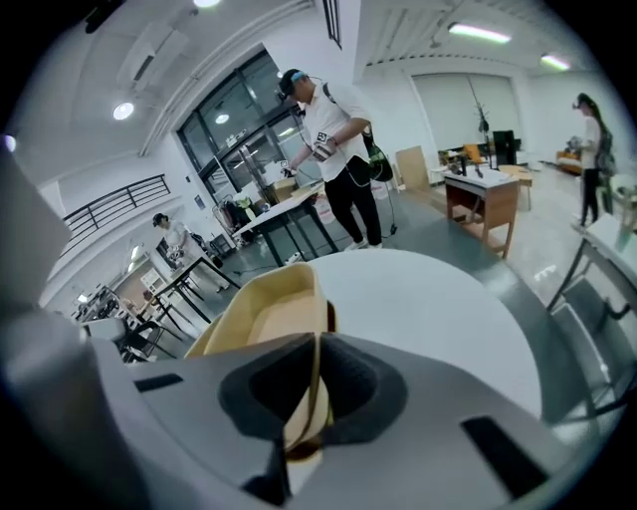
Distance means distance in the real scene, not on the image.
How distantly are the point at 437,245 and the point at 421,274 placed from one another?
1.241m

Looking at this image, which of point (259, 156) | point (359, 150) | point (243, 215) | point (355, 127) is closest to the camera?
point (355, 127)

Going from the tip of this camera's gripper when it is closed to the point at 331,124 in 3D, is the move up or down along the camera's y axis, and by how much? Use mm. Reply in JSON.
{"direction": "up", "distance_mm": 935}

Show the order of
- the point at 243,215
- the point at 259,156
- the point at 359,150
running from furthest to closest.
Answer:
the point at 243,215 > the point at 259,156 > the point at 359,150

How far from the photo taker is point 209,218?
12.722 feet

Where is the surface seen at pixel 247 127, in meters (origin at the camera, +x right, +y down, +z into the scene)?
(-1.744, -3.153, 2.723)

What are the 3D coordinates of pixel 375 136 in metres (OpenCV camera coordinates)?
(1.117, -2.439, 2.443)

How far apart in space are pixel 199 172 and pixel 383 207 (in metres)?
4.946

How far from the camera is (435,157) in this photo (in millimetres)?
2430

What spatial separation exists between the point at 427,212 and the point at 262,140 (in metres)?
3.775

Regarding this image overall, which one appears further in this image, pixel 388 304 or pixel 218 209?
pixel 218 209

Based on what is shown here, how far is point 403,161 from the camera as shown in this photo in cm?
257.6

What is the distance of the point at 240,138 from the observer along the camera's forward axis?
283.8cm

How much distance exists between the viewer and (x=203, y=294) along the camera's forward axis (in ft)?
8.751

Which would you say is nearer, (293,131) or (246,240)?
(293,131)

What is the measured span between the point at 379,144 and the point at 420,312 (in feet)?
11.523

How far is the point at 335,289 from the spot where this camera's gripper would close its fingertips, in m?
0.172

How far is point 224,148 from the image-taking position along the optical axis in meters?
2.971

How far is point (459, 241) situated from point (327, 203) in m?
2.033

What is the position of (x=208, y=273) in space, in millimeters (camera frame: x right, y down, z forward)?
(-1835, 248, 2145)

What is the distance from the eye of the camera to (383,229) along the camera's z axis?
1693 mm

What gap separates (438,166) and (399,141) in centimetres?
105.5

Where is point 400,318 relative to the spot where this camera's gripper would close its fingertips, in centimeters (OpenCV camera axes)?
(11.4, 2.6, 7.2)

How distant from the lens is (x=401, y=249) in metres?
1.272

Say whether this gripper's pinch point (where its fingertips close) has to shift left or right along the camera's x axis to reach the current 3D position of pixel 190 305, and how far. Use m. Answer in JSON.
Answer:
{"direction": "left", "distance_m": 1.415}

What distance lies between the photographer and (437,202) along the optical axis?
1701 mm
